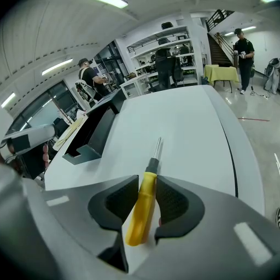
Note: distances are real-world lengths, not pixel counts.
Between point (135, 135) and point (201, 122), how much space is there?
15.5cm

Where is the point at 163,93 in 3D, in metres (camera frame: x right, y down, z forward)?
(0.098, -0.204, 0.320)

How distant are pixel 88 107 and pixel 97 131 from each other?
183.26 inches

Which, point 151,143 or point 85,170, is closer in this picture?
point 151,143

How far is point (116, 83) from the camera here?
16.889ft

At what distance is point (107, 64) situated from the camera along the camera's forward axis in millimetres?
4610

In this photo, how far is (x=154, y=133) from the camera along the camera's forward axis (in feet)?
0.600

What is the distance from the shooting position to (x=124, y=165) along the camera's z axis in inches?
6.26

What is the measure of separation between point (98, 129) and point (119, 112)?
164 mm

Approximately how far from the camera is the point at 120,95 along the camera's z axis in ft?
1.400

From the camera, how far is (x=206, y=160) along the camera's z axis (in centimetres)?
9.9

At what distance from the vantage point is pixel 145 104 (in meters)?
0.309

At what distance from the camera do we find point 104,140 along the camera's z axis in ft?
0.772

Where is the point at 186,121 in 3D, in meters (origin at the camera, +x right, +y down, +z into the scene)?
(0.103, -0.041, 0.164)

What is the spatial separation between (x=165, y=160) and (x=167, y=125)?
89 millimetres

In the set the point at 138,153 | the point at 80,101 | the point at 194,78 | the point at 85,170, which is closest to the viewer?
the point at 138,153

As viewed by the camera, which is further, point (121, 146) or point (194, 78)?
point (194, 78)

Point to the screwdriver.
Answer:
(141, 210)
